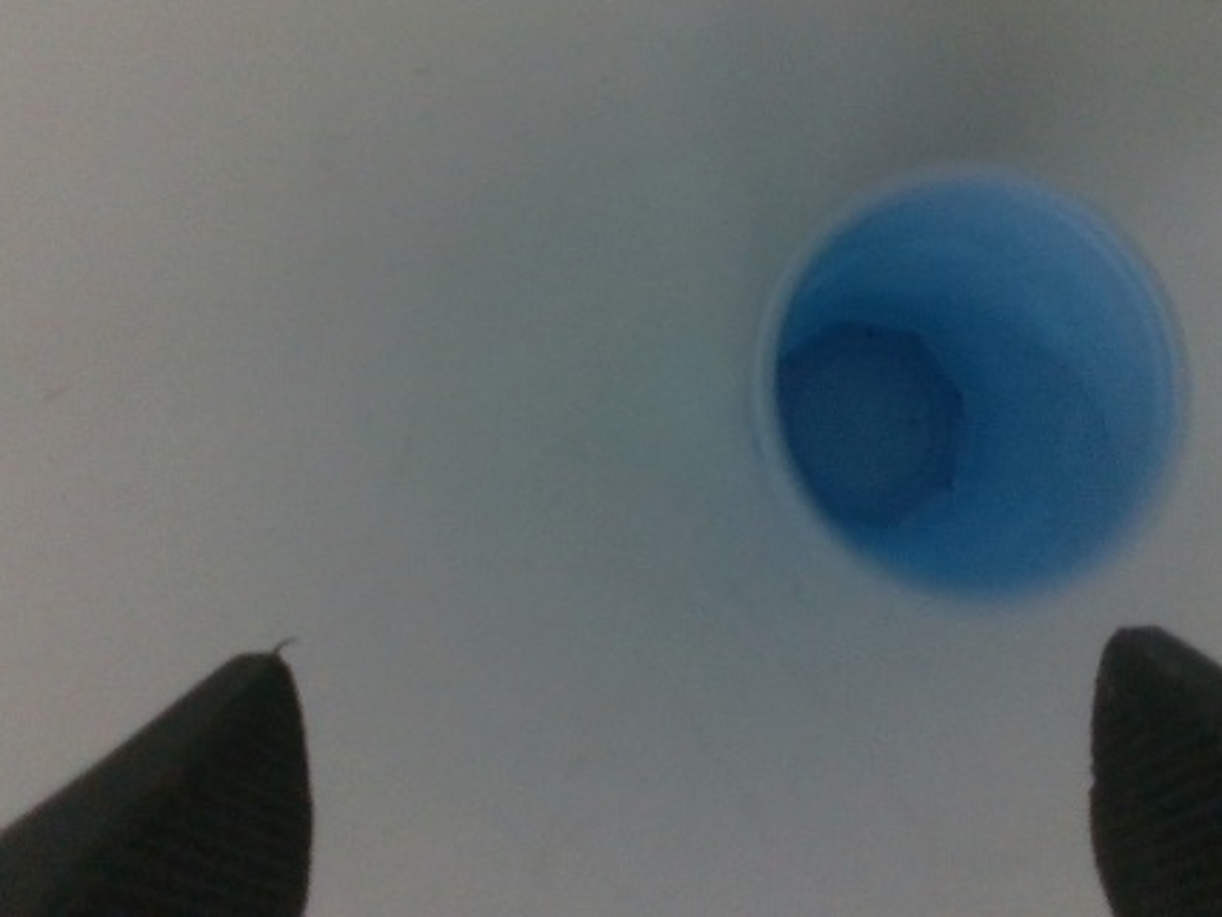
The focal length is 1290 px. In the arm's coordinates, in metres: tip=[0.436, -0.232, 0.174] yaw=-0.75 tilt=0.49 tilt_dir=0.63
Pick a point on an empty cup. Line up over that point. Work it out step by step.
Empty cup: pixel (977, 381)
Spot straight below the gripper: (623, 619)
Gap right in the image ≈ 0.076 m
Gap up in the image ≈ 0.046 m
Image right, in the arm's axes = (cos(yaw), sin(yaw)) = (cos(-0.75), sin(-0.75)) = (0.732, -0.682)
Image up, in the arm's axes = (-sin(yaw), cos(yaw)) = (0.682, 0.732)
Move = gap right × image right + gap up × image up = 0.076 × (0.732, -0.682) + 0.046 × (0.682, 0.732) = (0.087, -0.018) m
New position = tip + move = (0.436, -0.232) + (0.087, -0.018) = (0.523, -0.250) m
Distance to move = √(0.087² + (-0.018)²) = 0.089 m
Lined up before the move (within 0.02 m)? 0.089 ≥ 0.02, so no
